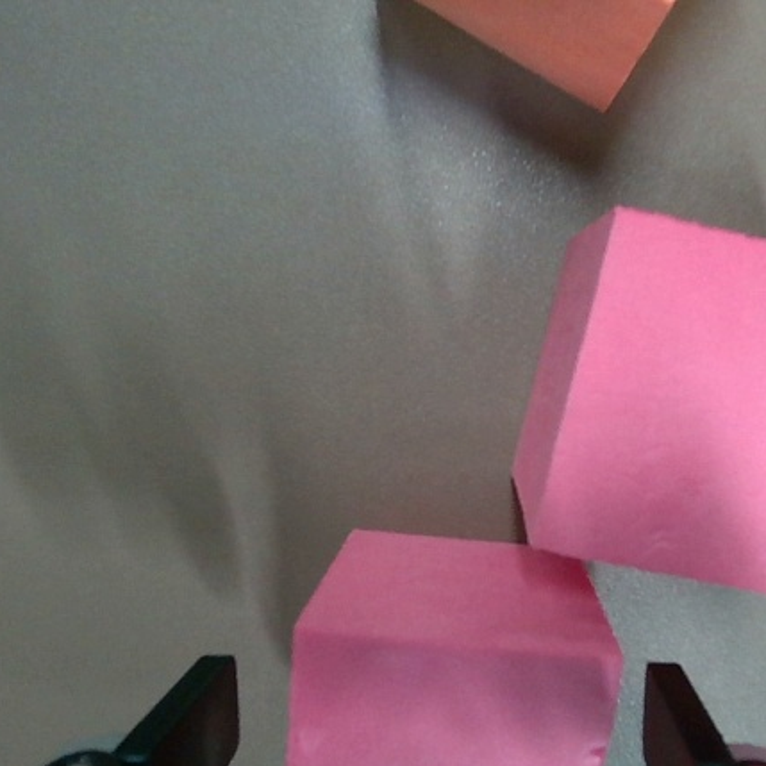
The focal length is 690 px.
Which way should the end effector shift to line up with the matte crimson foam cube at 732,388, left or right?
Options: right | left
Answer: right
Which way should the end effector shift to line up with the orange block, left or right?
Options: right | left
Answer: right
